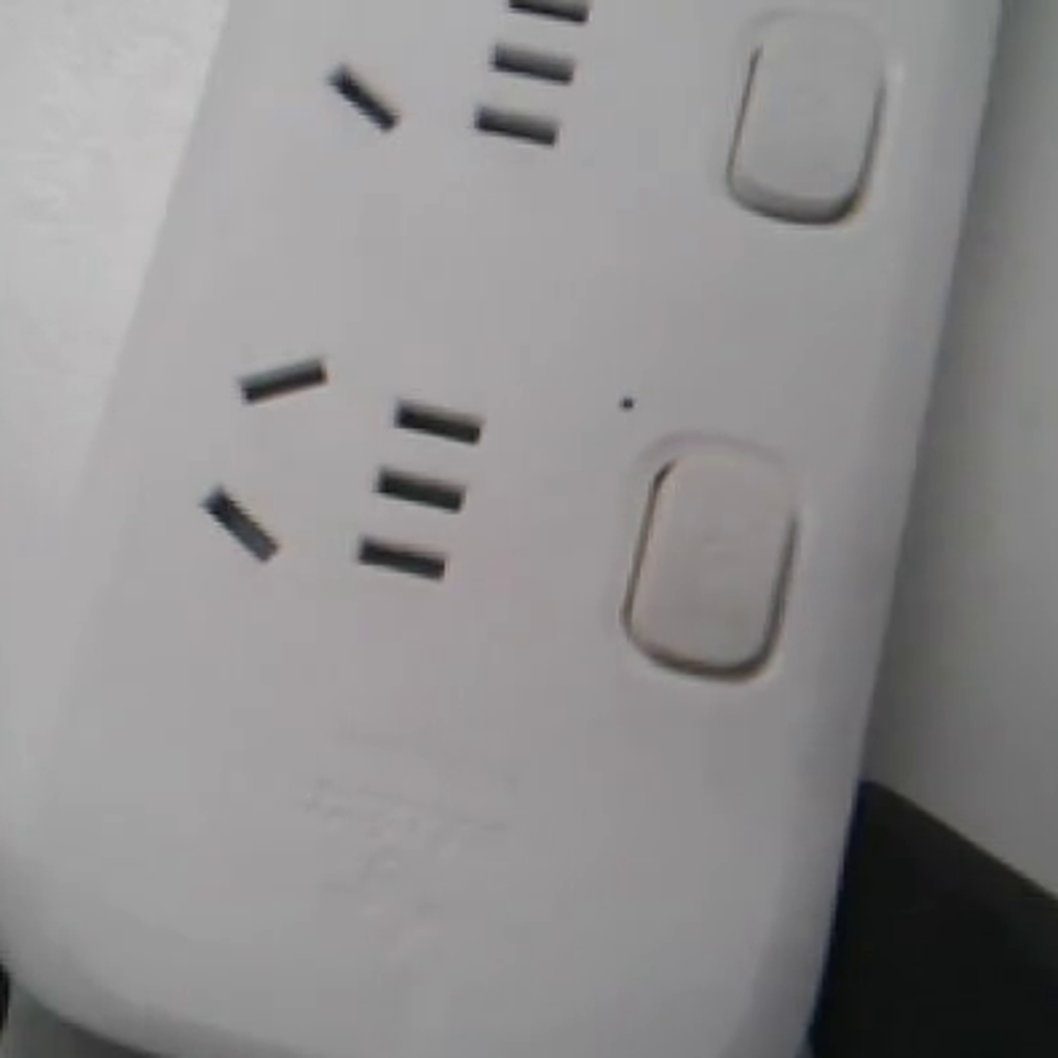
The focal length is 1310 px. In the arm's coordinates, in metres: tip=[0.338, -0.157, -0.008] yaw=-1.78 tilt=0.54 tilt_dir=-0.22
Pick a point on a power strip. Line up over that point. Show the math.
Power strip: pixel (429, 788)
Where the gripper would land: (415, 934)
Error right in the picture ≈ 0.001 m
Error up in the picture ≈ 0.013 m
Picture right, in the arm's axes = (cos(yaw), sin(yaw)) = (cos(-1.78), sin(-1.78)) = (-0.208, -0.978)
Picture up, in the arm's axes = (-sin(yaw), cos(yaw)) = (0.978, -0.208)
Move = error right × picture right + error up × picture up = 0.001 × (-0.208, -0.978) + 0.013 × (0.978, -0.208) = (0.013, -0.004) m
Target = tip + move = (0.338, -0.157) + (0.013, -0.004) = (0.351, -0.161) m
Distance to move = √(0.013² + (-0.004)²) = 0.014 m
Lined up already (within 0.02 m)? 0.014 < 0.02, so yes
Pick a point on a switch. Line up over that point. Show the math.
Switch: pixel (815, 92)
Where the gripper would land: (415, 934)
Error right in the picture ≈ 0.036 m
Error up in the picture ≈ 0.076 m
Picture right, in the arm's axes = (cos(yaw), sin(yaw)) = (cos(-1.78), sin(-1.78)) = (-0.208, -0.978)
Picture up, in the arm's axes = (-sin(yaw), cos(yaw)) = (0.978, -0.208)
Move = error right × picture right + error up × picture up = 0.036 × (-0.208, -0.978) + 0.076 × (0.978, -0.208) = (0.067, -0.051) m
Target = tip + move = (0.338, -0.157) + (0.067, -0.051) = (0.405, -0.208) m
Distance to move = √(0.067² + (-0.051)²) = 0.084 m
Lined up already (within 0.02 m)? 0.084 ≥ 0.02, so no
